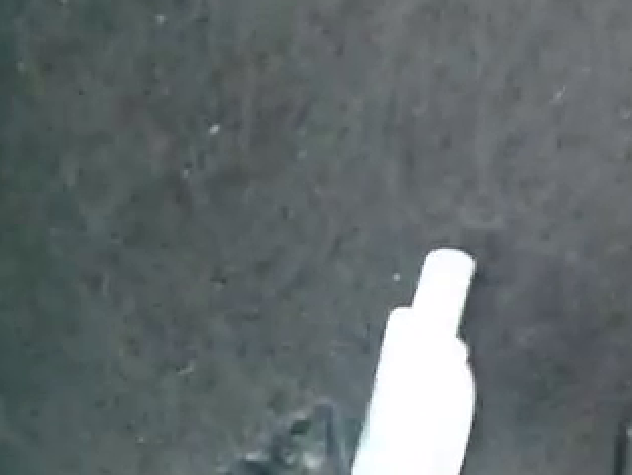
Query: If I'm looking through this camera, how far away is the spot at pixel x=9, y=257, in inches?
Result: 5.4 in.
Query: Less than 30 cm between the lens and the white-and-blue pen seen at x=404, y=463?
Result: Yes.
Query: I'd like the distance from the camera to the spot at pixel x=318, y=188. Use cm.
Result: 12.5 cm.
